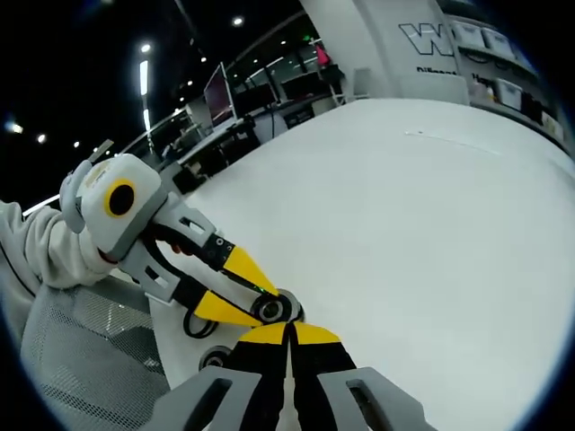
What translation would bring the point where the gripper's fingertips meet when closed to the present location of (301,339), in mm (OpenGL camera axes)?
(2, 7, 45)

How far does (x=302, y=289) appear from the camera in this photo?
160 millimetres

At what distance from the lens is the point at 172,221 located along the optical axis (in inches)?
5.35

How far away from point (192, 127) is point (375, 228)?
427.6cm

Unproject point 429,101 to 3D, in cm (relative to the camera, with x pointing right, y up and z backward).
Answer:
(61.7, 55.6, -52.1)

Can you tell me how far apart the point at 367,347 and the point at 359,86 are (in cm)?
239.2

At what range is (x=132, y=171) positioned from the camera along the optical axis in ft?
0.314

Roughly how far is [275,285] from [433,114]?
656 mm

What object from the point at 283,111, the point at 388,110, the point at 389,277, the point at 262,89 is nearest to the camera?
the point at 389,277

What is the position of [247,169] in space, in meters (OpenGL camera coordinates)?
(-0.109, 0.151, -0.465)

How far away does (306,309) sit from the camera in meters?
0.145

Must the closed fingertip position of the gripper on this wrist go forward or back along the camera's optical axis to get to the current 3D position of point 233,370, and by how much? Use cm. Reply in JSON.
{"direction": "back", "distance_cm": 7.4}

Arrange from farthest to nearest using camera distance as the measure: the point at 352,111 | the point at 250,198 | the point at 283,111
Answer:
the point at 283,111
the point at 352,111
the point at 250,198

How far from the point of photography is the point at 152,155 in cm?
364.0

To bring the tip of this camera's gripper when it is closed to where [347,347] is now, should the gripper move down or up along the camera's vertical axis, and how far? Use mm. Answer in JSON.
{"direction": "down", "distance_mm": 22}

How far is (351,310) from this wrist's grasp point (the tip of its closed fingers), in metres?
0.043

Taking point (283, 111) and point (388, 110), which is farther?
point (283, 111)

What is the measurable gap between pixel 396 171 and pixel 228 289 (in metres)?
0.268

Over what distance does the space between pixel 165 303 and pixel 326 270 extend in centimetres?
13.8

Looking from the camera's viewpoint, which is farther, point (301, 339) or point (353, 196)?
point (353, 196)

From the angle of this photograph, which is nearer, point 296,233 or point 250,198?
point 296,233

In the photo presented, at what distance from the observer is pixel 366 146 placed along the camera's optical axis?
32.8cm

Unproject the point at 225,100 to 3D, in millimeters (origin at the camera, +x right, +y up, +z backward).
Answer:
(-222, 445, -525)

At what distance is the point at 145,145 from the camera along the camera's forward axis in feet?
11.513

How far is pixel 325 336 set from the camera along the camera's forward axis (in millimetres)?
83

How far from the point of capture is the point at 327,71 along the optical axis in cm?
167.1

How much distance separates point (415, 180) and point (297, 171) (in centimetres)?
20.7
